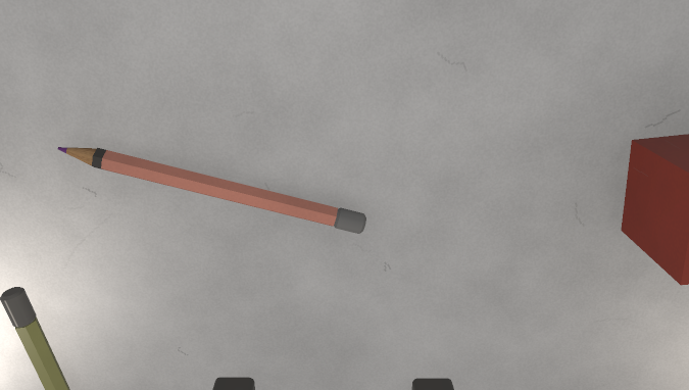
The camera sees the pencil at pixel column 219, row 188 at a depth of 16.5 centimeters.
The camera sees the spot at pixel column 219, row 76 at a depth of 15.7 centimeters.
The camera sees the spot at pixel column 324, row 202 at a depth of 17.5 centimeters.
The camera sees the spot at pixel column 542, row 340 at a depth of 20.1 centimeters.
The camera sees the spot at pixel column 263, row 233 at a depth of 18.0 centimeters.
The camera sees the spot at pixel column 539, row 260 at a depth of 18.6 centimeters.
